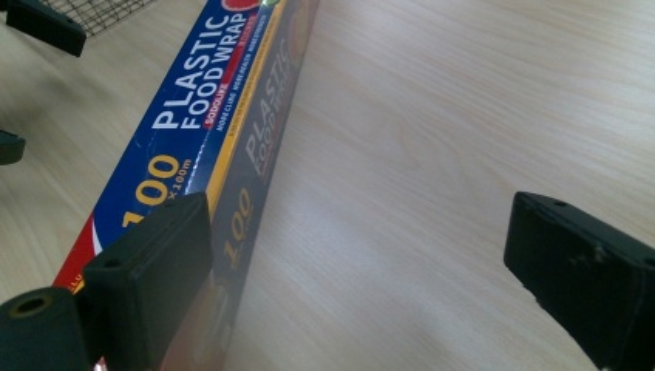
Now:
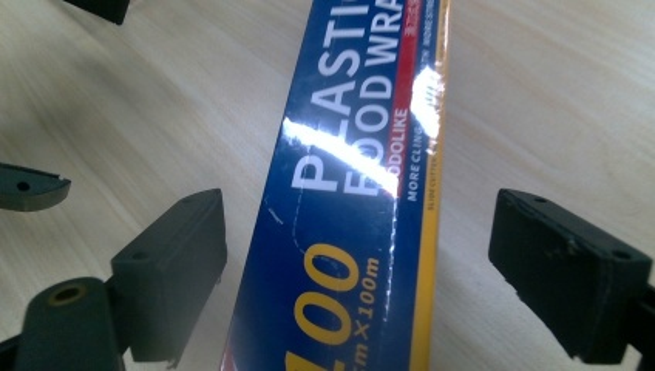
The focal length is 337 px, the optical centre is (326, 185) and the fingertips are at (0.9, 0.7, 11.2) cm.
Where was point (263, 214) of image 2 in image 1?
[131, 144]
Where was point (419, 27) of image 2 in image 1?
[247, 41]
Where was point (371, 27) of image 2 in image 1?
[220, 42]
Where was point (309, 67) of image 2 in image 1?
[179, 65]
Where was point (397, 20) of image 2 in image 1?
[236, 38]
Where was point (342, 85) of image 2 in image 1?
[195, 74]
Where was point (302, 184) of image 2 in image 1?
[158, 126]
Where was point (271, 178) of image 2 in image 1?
[141, 124]
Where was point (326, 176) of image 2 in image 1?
[173, 121]
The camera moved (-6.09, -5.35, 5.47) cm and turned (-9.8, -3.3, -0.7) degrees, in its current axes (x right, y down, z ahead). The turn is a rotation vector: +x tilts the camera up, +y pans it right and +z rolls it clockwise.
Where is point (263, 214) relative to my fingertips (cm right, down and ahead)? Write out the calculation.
Same point in image 1: (131, 144)
Lens distortion: small
With the camera's turn undone = (131, 144) rotated by (9.8, 3.3, 0.7) degrees = (151, 84)
Shift in y = 84 - 214 = -130 px
Pixels from centre = 84 - 185 = -101 px
Depth = (focal length × move down - pixels from centre × move ahead) / shift = (337 × (-5.35) - (-101) × 5.47) / (-130) = (-1802.95 - (-552.47)) / (-130) = -1250.48 / (-130) = 9.6 cm
Right of the camera = (x - centre x) × depth / focal length = (263 - 326) × 9.6 / 337 = -1.8 cm
Down from the camera = (y - centre y) × depth / focal length = (214 - 185) × 9.6 / 337 = 0.8 cm
Offset = (right, down, depth) - fingertips = (-1.8, 0.8, 9.6) - (0.9, 0.7, 11.2) = (-2.7, 0.1, -1.6) cm
Between the fingers? maybe
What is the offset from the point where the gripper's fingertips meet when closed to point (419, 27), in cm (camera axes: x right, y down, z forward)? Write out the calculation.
Same point in image 1: (247, 41)
Lens distortion: small
With the camera's turn undone = (247, 41) rotated by (9.8, 3.3, 0.7) degrees = (263, -32)
Shift in x = 263 - 419 = -156 px
Pixels from centre = 263 - 326 = -63 px
Depth = (focal length × move right - pixels from centre × move ahead) / shift = (337 × (-6.09) - (-63) × 5.47) / (-156) = (-2052.33 - (-344.61)) / (-156) = -1707.72 / (-156) = 10.9 cm
Right of the camera = (x - centre x) × depth / focal length = (419 - 326) × 10.9 / 337 = 3.0 cm
Down from the camera = (y - centre y) × depth / focal length = (27 - 185) × 10.9 / 337 = -5.1 cm
Offset = (right, down, depth) - fingertips = (3.0, -5.1, 10.9) - (0.9, 0.7, 11.2) = (2.1, -5.8, -0.3) cm
Between the fingers? no
